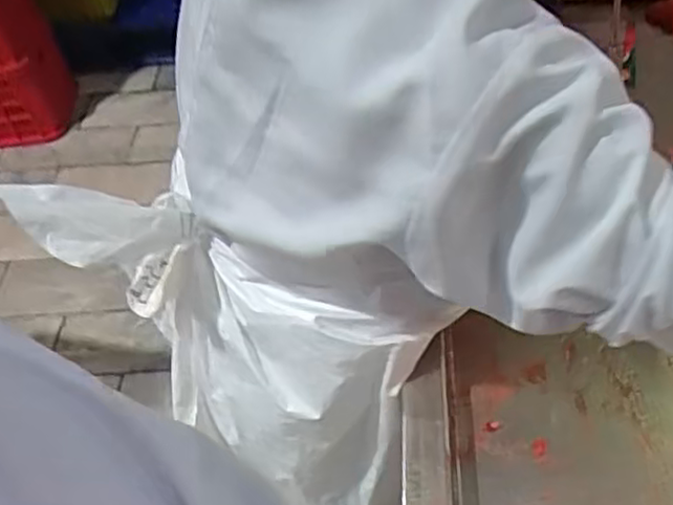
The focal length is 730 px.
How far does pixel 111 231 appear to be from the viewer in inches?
23.97

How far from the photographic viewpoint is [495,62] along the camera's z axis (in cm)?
42.1

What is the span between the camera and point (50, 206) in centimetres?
61.0

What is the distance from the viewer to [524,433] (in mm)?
617

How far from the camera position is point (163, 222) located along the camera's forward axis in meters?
0.63

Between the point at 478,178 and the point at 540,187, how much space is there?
0.04 meters

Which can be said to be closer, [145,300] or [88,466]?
[88,466]

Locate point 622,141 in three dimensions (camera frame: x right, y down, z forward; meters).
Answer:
(0.172, -0.066, 0.427)

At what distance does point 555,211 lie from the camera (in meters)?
0.45

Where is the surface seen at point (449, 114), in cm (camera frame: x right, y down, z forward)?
(6.7, -7.7, 42.6)

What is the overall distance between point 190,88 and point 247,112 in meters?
0.09

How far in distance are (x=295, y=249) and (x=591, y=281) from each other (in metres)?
0.21

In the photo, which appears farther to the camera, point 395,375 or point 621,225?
point 395,375

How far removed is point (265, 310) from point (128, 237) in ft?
0.38

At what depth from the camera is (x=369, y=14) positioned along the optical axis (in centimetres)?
43.6

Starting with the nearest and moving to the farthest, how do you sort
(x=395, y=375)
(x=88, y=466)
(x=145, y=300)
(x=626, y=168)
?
(x=88, y=466) → (x=626, y=168) → (x=395, y=375) → (x=145, y=300)

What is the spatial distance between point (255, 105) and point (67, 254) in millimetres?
185

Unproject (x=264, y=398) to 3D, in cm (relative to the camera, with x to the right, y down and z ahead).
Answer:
(-6.0, 13.3, 66.5)

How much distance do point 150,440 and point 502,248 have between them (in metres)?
0.26

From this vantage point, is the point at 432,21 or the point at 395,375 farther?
the point at 395,375

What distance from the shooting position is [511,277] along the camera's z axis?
47.9 centimetres

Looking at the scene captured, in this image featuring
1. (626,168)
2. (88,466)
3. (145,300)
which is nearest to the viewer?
(88,466)

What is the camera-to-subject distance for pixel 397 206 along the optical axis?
467 millimetres
